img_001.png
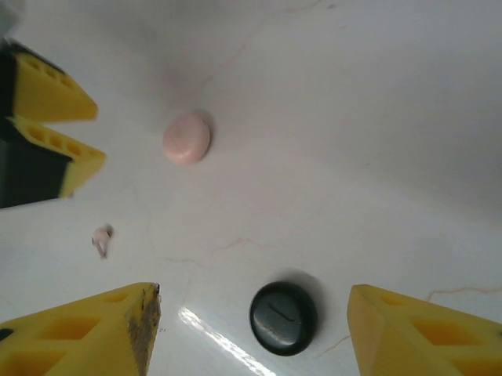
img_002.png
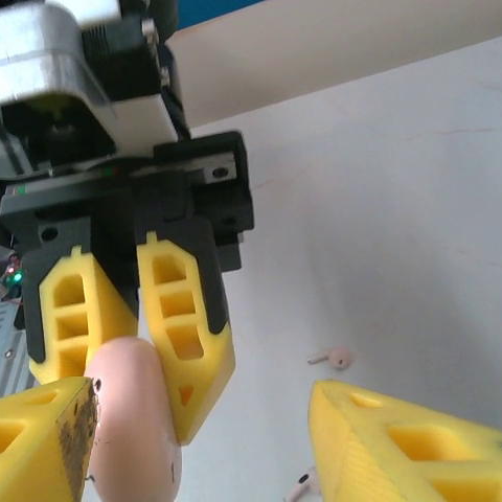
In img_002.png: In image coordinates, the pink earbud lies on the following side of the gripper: right.
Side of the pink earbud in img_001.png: left.
